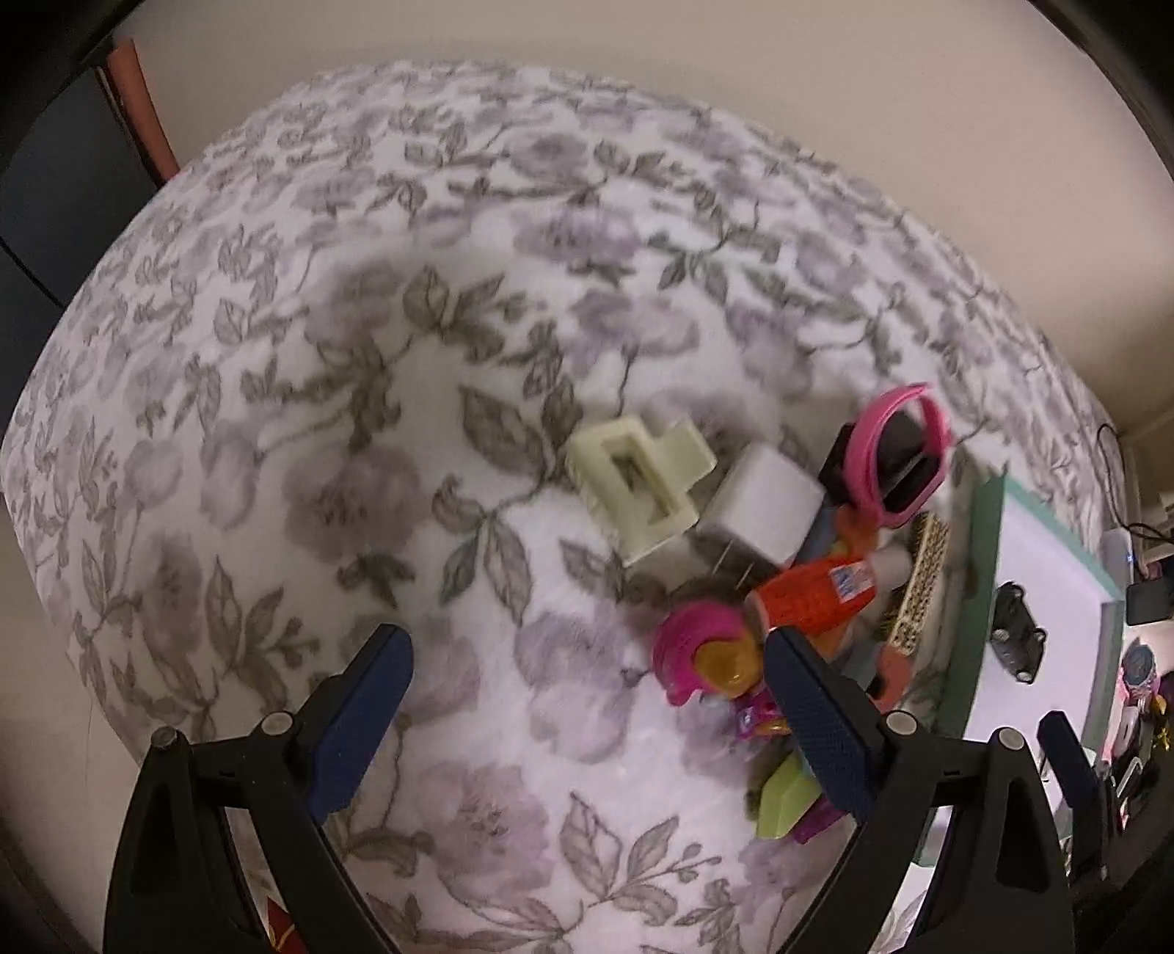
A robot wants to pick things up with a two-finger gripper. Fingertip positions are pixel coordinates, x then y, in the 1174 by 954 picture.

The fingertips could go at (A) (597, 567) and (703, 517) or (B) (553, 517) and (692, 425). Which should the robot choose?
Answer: B

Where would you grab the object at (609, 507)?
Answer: [[615, 402], [663, 591]]

